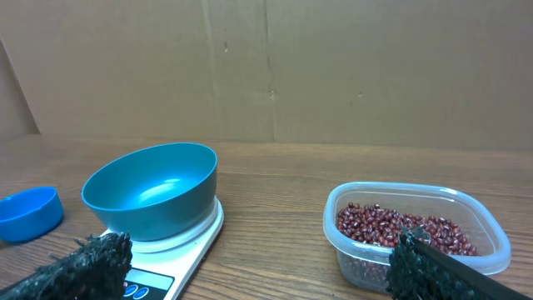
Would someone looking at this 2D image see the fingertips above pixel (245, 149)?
No.
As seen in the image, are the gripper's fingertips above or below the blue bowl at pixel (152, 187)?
In the image, the gripper's fingertips are below the blue bowl at pixel (152, 187).
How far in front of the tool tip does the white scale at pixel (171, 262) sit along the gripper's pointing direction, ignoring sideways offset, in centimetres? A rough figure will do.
16 centimetres in the pointing direction.
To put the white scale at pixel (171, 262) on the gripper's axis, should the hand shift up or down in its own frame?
Move the gripper down.
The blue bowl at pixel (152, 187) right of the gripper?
No
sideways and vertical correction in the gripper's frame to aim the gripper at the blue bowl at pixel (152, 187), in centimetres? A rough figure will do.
It's 17 centimetres to the left and 16 centimetres down.
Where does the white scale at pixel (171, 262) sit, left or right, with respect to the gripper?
I'd say left.
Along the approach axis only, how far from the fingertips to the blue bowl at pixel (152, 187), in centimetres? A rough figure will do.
28 centimetres more.
